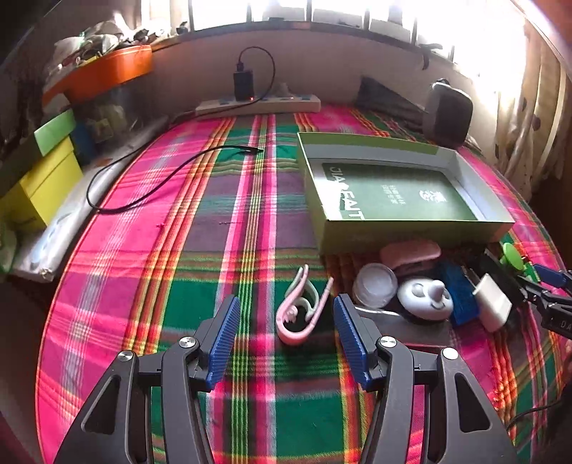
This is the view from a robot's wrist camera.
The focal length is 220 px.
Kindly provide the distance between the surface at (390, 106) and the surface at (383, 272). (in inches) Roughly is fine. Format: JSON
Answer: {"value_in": 20}
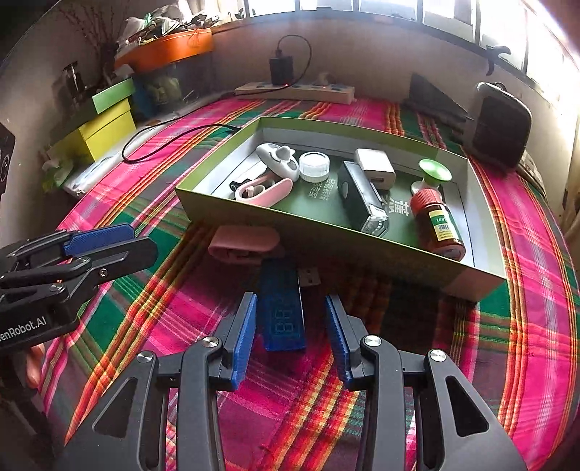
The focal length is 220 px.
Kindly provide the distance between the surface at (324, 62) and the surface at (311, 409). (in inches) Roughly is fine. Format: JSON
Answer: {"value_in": 23}
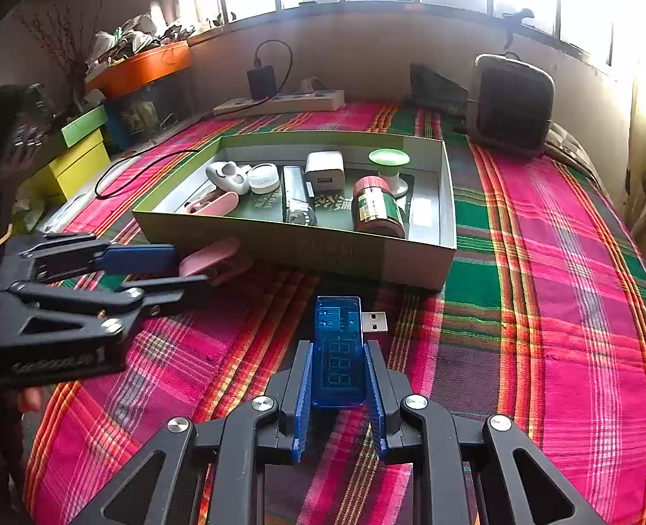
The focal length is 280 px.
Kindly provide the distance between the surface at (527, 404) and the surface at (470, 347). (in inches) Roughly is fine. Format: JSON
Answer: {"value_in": 2}
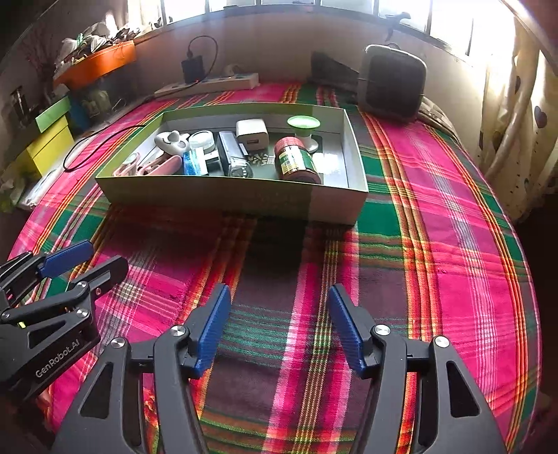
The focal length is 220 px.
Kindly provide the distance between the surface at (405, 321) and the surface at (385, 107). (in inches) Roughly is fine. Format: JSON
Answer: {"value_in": 13}
